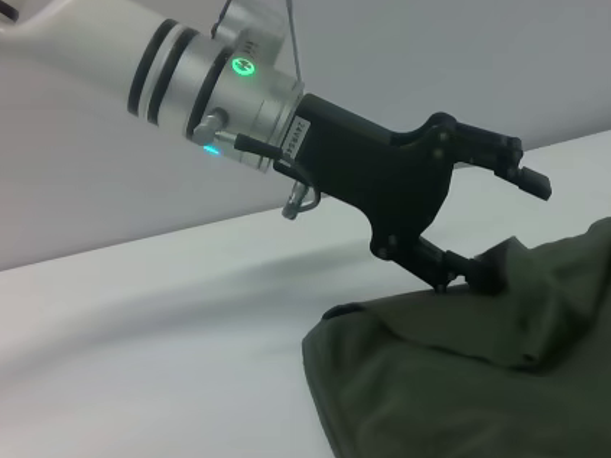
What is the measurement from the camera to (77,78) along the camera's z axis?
49.9 centimetres

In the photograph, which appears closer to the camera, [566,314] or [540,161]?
[566,314]

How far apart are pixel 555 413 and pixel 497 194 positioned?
405 mm

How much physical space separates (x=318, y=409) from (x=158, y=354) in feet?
0.47

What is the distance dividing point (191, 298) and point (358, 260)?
0.13 meters

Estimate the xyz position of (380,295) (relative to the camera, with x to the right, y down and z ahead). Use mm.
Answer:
(50, 45, 584)

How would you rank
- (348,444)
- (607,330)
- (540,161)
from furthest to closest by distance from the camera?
(540,161), (607,330), (348,444)

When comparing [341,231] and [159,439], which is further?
[341,231]

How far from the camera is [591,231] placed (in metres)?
0.61

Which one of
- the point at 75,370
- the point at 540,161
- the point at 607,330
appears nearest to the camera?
the point at 607,330

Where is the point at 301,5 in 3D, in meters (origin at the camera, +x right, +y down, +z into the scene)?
(-0.004, -0.207, 0.807)

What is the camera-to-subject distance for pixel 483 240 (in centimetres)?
65.7

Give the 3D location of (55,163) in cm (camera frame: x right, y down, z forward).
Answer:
(-21.1, -5.5, 76.1)

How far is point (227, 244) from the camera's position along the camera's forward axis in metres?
0.75

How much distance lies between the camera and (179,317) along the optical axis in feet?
1.98

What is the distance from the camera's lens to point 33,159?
2.473ft

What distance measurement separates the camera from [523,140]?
3.056 feet

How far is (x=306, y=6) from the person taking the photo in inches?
31.84

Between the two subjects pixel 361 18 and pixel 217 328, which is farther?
pixel 361 18

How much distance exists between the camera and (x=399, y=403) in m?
0.42

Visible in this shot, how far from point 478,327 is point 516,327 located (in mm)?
21

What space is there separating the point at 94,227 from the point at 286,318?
11.14 inches

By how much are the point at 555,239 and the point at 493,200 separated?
0.14 metres
